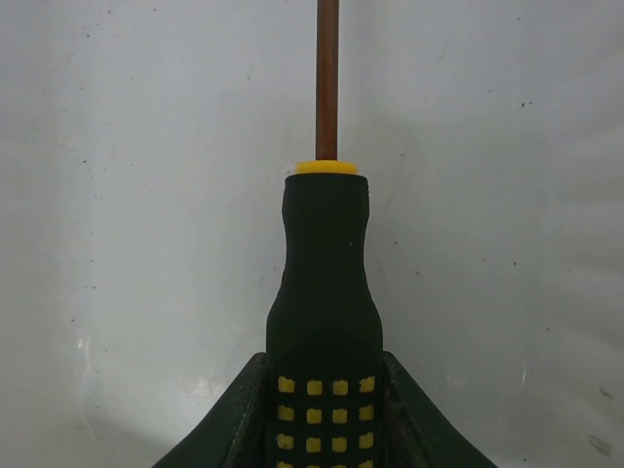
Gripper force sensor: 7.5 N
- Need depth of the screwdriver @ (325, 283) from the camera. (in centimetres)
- ~7.4 cm
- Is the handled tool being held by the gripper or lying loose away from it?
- Held by the gripper
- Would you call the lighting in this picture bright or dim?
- Dim
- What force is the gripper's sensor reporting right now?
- The gripper's force sensor reads 7.5 N.
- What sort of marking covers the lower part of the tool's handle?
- A grid of small yellow squares
